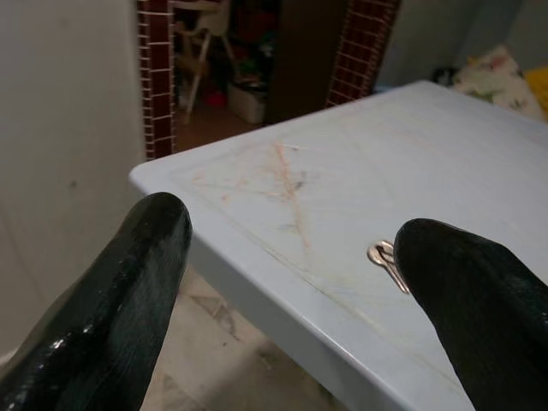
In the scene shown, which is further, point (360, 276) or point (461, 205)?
point (461, 205)

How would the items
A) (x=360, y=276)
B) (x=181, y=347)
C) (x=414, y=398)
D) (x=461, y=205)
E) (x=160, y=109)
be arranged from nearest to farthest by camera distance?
(x=414, y=398) < (x=360, y=276) < (x=461, y=205) < (x=160, y=109) < (x=181, y=347)

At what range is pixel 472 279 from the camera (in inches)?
2.82

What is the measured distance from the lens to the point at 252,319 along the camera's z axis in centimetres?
25.1

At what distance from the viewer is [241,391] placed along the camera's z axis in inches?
33.40

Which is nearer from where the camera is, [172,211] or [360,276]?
[172,211]

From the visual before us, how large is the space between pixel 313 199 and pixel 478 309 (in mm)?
264

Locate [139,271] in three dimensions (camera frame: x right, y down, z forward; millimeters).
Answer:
(-27, 13, 67)

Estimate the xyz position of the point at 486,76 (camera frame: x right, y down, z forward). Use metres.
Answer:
(0.705, -0.421, 1.161)

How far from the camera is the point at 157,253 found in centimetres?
7.5

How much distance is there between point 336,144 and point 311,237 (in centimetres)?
19.8

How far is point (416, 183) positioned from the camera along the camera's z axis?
39.4cm

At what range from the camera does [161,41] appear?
678 mm

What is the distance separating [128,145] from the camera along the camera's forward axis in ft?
2.52

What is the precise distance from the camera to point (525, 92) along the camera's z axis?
110.0 centimetres

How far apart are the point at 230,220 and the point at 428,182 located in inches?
9.67

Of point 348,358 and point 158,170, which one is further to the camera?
point 158,170

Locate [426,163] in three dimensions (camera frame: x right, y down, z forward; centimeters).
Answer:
(19.4, -5.0, 44.7)

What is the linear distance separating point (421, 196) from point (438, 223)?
0.981ft

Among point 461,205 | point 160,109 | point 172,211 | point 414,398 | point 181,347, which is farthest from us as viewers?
point 181,347

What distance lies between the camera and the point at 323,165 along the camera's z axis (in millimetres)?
391

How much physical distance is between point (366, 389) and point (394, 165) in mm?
287

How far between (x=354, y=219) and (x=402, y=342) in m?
0.12
